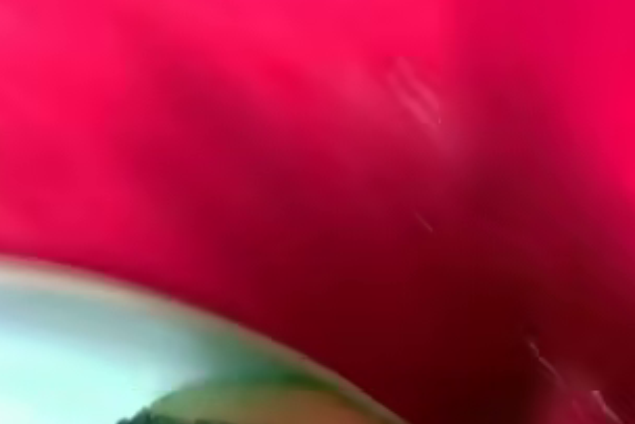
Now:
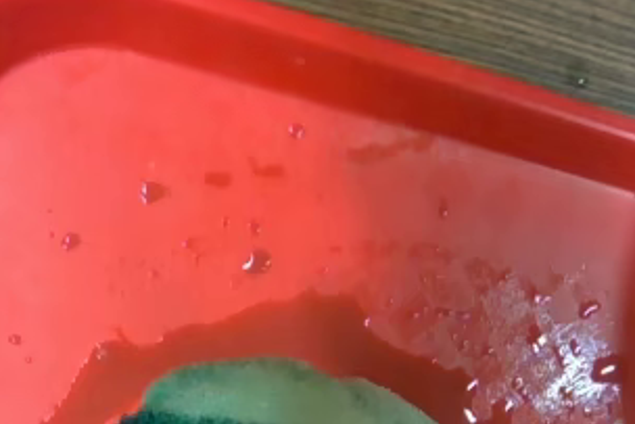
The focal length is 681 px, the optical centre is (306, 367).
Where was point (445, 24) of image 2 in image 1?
out of view
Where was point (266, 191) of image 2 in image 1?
out of view
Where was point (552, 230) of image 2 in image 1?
out of view
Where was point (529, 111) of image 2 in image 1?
out of view
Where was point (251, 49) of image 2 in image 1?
out of view
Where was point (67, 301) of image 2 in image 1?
out of view
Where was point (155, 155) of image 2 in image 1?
out of view
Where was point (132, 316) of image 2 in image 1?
out of view
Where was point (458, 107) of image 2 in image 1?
out of view
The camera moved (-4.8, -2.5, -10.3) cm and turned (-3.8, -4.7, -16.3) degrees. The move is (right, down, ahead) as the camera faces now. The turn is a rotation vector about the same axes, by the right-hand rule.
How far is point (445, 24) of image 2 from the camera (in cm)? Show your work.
Match in image 1: out of view, so can't triangulate
Estimated depth ≈ 17.1 cm
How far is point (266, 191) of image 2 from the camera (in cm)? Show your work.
Match in image 1: out of view, so can't triangulate
Estimated depth ≈ 17.1 cm
